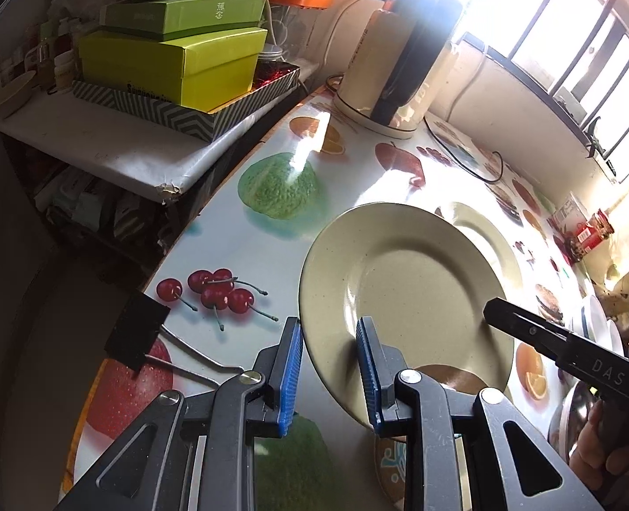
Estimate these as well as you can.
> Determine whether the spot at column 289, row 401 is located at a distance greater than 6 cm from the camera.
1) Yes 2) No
1
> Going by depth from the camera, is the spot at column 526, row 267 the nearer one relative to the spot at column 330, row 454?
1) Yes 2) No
2
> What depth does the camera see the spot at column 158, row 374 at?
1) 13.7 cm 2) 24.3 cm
1
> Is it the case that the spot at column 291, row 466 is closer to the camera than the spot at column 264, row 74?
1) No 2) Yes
2
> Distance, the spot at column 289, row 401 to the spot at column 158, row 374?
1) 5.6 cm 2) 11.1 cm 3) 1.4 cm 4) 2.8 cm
2
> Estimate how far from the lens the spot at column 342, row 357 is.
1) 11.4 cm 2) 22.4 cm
1
